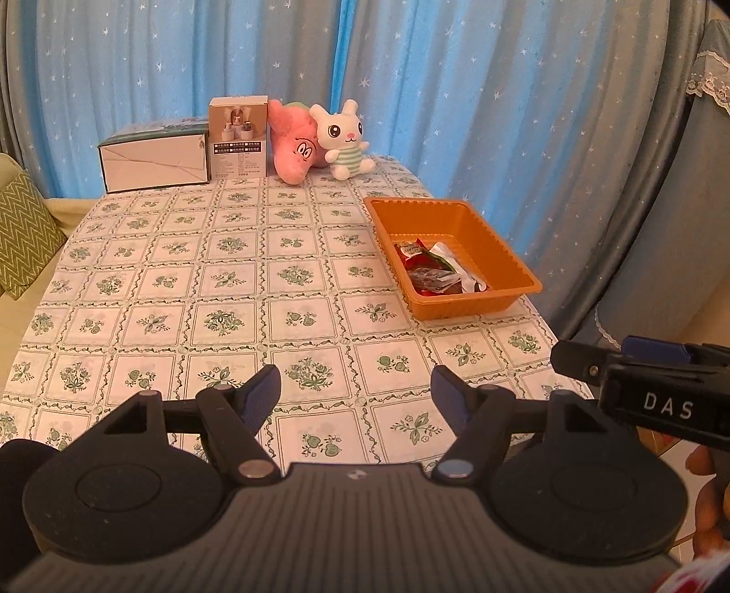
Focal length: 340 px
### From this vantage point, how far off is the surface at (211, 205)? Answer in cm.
About 62.8 cm from the camera.

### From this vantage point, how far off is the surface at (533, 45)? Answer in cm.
About 70.8 cm from the camera.

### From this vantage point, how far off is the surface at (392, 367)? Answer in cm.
About 39.4 cm from the camera.

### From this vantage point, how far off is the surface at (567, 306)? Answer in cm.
About 132.9 cm from the camera.

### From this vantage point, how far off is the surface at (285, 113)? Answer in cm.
About 69.1 cm from the camera.

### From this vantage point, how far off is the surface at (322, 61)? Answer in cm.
About 75.9 cm from the camera.

